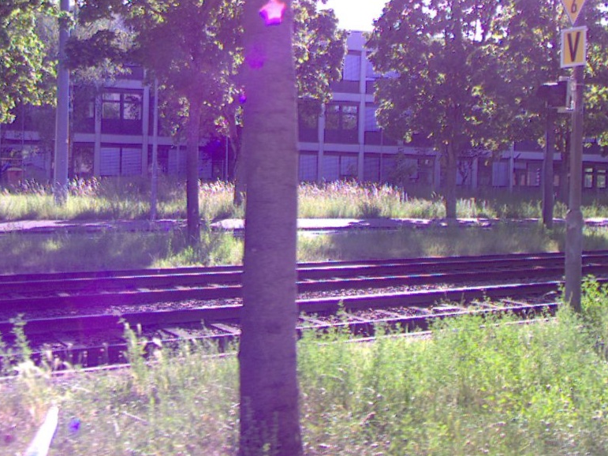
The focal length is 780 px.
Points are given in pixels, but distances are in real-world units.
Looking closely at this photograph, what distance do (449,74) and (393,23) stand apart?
404cm

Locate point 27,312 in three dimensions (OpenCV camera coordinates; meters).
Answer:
(-3.24, 0.96, 8.80)

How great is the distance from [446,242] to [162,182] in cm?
2193

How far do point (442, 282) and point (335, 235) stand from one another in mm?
5266

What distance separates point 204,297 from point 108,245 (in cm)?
471

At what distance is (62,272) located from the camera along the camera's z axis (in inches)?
457

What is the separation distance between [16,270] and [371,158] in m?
54.6

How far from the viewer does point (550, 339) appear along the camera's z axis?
22.1ft

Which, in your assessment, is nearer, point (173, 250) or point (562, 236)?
point (173, 250)

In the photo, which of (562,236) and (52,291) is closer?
(52,291)

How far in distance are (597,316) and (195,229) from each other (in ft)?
32.2

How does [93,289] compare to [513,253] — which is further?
[513,253]

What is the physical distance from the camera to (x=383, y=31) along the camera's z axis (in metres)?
41.2

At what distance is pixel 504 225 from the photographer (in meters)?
22.4

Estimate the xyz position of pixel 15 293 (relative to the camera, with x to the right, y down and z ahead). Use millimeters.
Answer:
(-3725, 820, 9686)

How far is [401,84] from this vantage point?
39.5 metres

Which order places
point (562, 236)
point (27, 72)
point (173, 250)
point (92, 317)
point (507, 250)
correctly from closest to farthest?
1. point (92, 317)
2. point (173, 250)
3. point (507, 250)
4. point (562, 236)
5. point (27, 72)

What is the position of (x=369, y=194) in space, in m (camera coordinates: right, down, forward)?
(3.22, -1.67, 40.73)

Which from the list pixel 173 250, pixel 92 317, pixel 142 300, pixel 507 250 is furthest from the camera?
pixel 507 250

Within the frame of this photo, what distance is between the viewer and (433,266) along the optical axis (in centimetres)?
1616

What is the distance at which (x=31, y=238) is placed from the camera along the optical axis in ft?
45.7

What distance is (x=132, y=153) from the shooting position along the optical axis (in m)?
56.9

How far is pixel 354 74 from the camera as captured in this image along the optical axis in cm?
6409
